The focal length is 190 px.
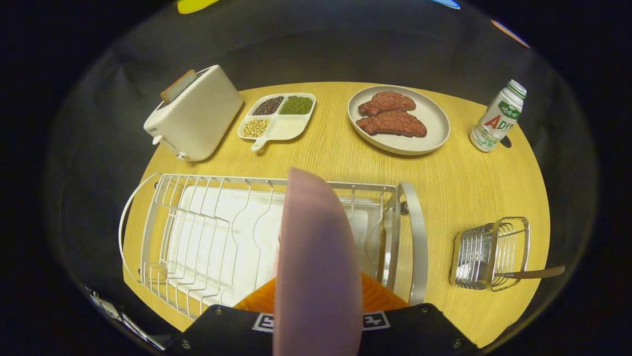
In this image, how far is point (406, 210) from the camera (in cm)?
16.5

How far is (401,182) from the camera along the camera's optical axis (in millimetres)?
168

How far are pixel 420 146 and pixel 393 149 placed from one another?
0.199 ft

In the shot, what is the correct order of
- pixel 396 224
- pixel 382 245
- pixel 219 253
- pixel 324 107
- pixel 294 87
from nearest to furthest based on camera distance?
pixel 396 224, pixel 382 245, pixel 219 253, pixel 324 107, pixel 294 87

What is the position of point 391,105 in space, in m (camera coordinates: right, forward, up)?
(0.150, 0.333, 0.173)

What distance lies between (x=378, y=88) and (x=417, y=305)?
435 mm

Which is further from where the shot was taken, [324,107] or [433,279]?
[324,107]

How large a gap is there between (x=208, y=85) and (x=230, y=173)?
22.6 centimetres

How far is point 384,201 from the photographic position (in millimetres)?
244

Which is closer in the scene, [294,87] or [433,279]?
[433,279]

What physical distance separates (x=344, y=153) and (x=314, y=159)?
0.166ft

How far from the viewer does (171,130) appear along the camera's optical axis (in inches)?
9.96

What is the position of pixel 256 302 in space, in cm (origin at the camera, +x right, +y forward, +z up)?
(-3.5, 8.0, -8.0)

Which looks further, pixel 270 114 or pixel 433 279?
pixel 270 114

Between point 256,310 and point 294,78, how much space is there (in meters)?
0.555

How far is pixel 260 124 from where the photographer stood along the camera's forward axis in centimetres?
37.4

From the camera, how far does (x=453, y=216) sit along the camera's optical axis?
0.222 metres

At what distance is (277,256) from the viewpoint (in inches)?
9.19

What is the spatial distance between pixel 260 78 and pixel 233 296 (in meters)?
0.601

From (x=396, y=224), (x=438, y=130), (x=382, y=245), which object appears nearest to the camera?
(x=396, y=224)

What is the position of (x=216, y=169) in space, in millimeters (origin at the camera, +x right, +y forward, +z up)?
(-207, 353, 25)

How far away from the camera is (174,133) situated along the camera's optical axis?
0.866 ft

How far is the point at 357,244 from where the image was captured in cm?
22.4
